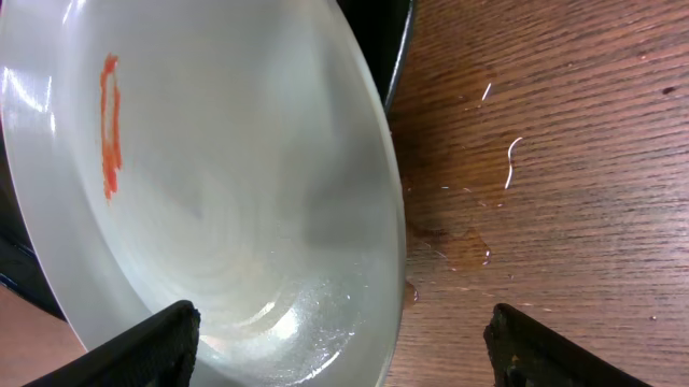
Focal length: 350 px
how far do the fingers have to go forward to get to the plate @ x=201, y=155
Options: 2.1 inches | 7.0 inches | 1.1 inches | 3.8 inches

2.1 inches

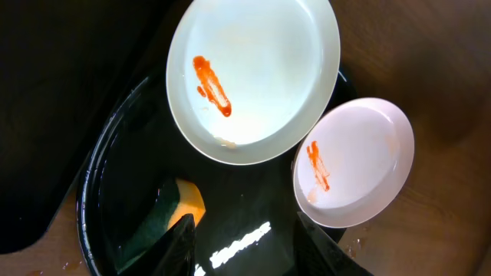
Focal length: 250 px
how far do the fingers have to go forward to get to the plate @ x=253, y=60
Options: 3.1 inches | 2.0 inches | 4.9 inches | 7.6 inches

7.6 inches

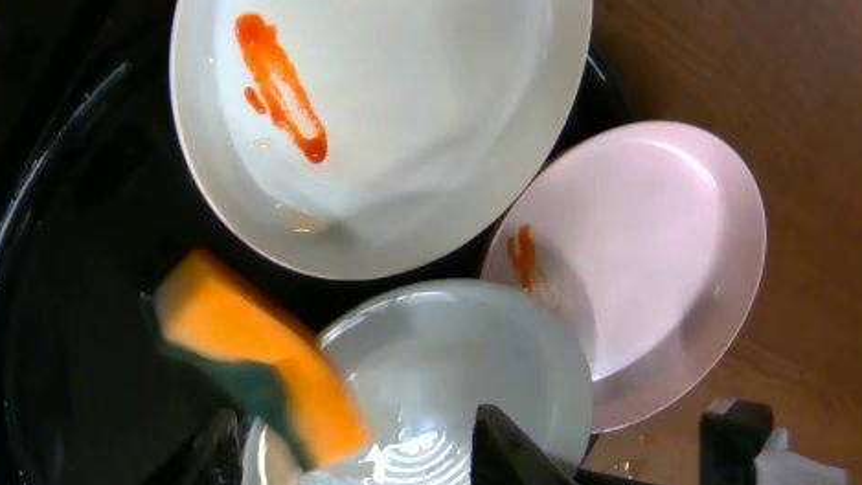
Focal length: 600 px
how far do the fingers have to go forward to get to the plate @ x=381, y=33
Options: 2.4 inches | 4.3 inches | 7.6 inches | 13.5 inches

7.6 inches

